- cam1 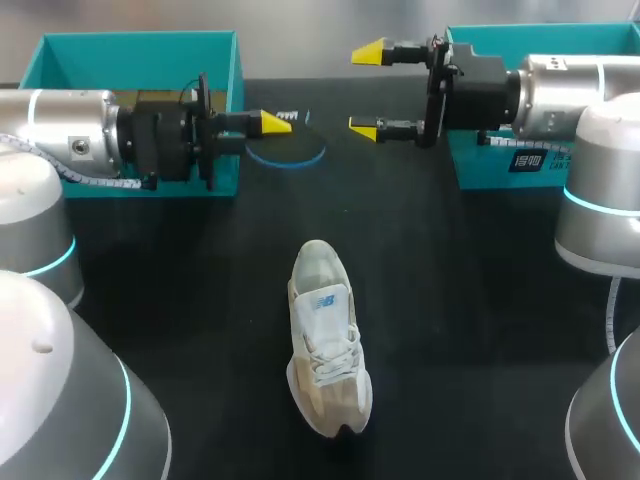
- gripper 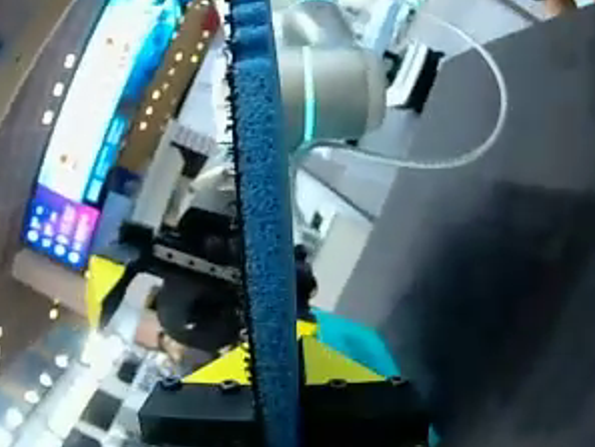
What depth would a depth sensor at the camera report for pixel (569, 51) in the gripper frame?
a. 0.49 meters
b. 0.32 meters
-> a. 0.49 meters
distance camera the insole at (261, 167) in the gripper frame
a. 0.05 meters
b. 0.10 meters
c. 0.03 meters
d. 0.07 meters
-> d. 0.07 meters
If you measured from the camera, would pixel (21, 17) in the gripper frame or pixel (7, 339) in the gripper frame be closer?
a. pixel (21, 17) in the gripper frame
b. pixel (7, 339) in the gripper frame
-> a. pixel (21, 17) in the gripper frame
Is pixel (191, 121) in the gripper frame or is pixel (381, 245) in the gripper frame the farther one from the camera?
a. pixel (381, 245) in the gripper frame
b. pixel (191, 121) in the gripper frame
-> b. pixel (191, 121) in the gripper frame
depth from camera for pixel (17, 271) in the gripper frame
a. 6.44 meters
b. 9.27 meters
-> a. 6.44 meters
